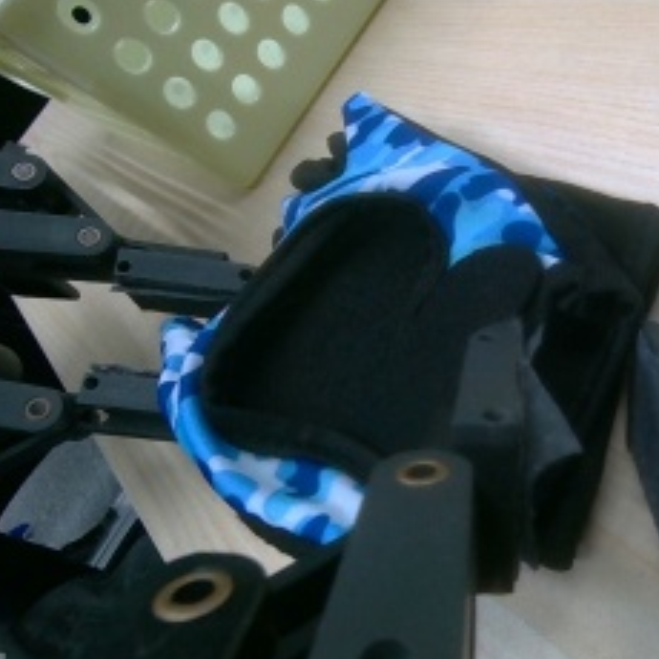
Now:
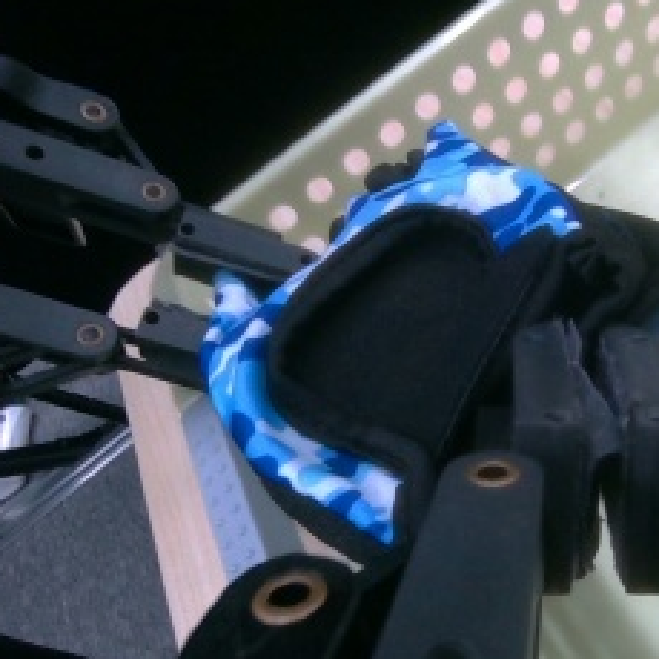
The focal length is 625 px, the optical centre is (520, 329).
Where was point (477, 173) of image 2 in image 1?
moved
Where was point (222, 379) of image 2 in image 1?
moved
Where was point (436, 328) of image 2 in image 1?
moved
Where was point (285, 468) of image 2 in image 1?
moved
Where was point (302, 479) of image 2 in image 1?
moved
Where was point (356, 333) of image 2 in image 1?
moved
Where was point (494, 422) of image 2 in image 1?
on the gripper
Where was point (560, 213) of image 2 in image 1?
moved
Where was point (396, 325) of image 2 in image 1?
moved
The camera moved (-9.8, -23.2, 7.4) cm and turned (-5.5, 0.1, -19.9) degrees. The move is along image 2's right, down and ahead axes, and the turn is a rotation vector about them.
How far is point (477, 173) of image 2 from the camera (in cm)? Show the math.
Same point in image 1: it moved, so can't triangulate
Estimated depth ≈ 12.3 cm
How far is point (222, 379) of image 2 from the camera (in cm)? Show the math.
Same point in image 1: it moved, so can't triangulate
Estimated depth ≈ 10.2 cm
